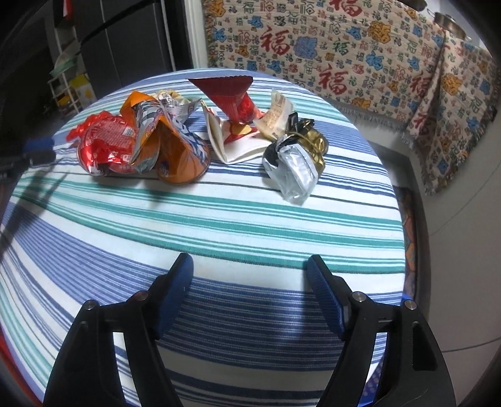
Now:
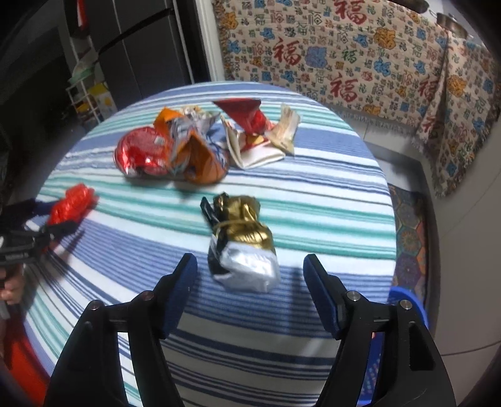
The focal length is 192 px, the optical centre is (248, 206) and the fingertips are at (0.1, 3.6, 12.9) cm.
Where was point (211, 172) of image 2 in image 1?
[187, 169]
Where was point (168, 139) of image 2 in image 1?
[135, 128]
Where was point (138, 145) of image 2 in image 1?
[103, 138]
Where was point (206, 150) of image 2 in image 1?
[180, 141]
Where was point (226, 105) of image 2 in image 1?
[208, 86]
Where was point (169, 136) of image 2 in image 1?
[135, 125]
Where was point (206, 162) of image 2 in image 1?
[181, 155]
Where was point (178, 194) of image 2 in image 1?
[149, 196]
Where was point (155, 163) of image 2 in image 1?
[120, 159]
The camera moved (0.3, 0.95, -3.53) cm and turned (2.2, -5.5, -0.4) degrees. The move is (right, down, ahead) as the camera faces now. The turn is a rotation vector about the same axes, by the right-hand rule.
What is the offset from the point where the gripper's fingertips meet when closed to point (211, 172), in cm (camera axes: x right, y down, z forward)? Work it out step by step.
Same point in image 1: (187, 169)
Lens distortion: small
Without the rotation = (187, 169) rotated by (-2.2, 5.5, 0.4) degrees = (207, 177)
Disparity in y = 177 − 172 = 5 px, too small to triangulate
Estimated depth ≈ 17.7 cm
Right of the camera = (x − centre x) × depth / focal length = (211 − 248) × 17.7 / 192 = -3.4 cm
Down from the camera = (y − centre y) × depth / focal length = (172 − 206) × 17.7 / 192 = -3.1 cm
Offset = (right, down, depth) − fingertips = (-3.4, -3.1, 17.7) − (0.1, 3.6, 12.9) = (-3.5, -6.7, 4.8) cm
Is that point where the fingertips would close? no
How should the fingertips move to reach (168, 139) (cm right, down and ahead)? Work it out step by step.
Same point in image 1: (135, 128)
Lens distortion: too large to triangulate
Estimated depth ≈ 15.1 cm
Right of the camera ≈ -7.0 cm
Down from the camera ≈ -5.9 cm
Offset = (right, down, depth) − fingertips = (-7.0, -5.9, 15.1) − (0.1, 3.6, 12.9) = (-7.1, -9.5, 2.2) cm
Is that point where the fingertips would close? no
